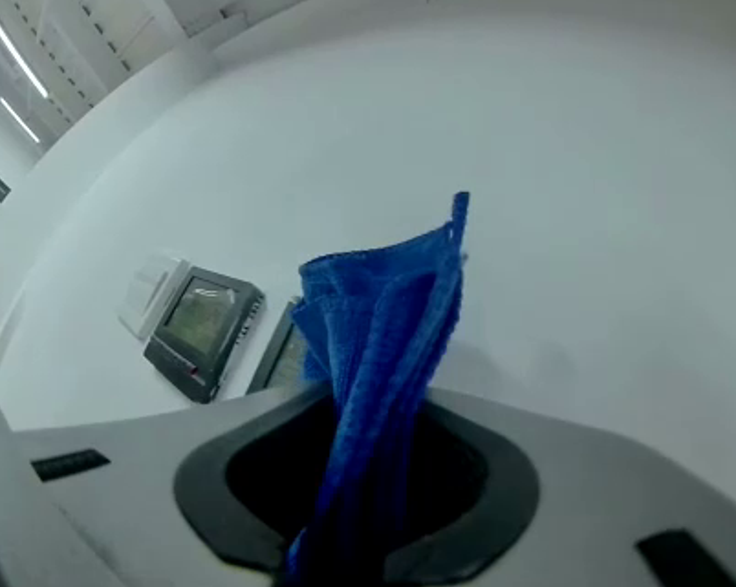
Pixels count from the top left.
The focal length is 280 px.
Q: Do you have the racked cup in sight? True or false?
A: False
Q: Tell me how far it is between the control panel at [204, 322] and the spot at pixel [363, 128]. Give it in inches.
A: 8.9 in
